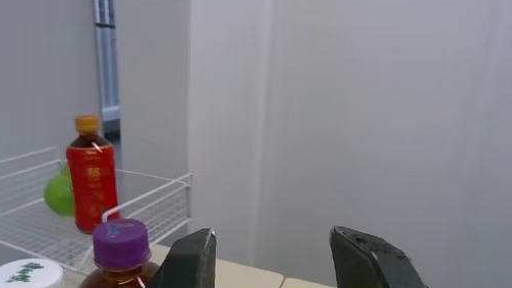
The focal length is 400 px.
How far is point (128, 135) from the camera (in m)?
0.842
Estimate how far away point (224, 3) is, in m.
0.813
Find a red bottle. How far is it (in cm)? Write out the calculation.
Pixel: (90, 153)
Endpoints: (70, 176), (114, 171)
Size in the image = sqrt((114 - 70)^2 + (176 - 171)^2) = 44 px
Real size ≈ 4.6 cm
Depth = focal length * real size / size in the image = 400 * 4.6 / 44 = 41.8 cm
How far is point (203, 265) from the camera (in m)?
0.077
